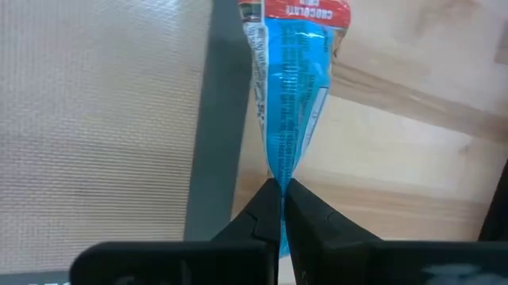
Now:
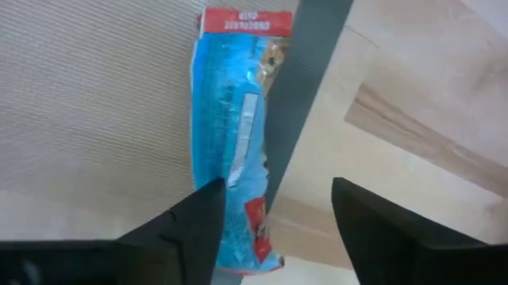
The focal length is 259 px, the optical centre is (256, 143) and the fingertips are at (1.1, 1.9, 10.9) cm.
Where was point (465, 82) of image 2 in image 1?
[407, 27]
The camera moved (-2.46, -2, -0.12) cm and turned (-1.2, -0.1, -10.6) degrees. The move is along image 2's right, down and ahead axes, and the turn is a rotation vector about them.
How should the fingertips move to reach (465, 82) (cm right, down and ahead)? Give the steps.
Same point in image 1: (407, 27)
Lens distortion: small
Corrected for the turn = (407, 27) rotated by (1.2, 0.1, 10.6) degrees = (428, 51)
Parallax in x = 428 − 465 = -37 px
Pixels from centre = 428 − 256 = 172 px
Depth = (focal length × move right − pixels from centre × move ahead) ÷ parallax = (259 × (-2.46) − 172 × (-0.12)) ÷ (-37) = (-637.14 − (-20.64)) ÷ (-37) = -616.5 ÷ (-37) = 16.7 cm
Right of the camera ≈ 13.7 cm
Down from the camera ≈ -4.0 cm
From the fingertips = (right, down, depth) − fingertips = (13.7, -4.0, 16.7) − (1.1, 1.9, 10.9) = (12.6, -5.9, 5.8) cm
Between the fingers? no
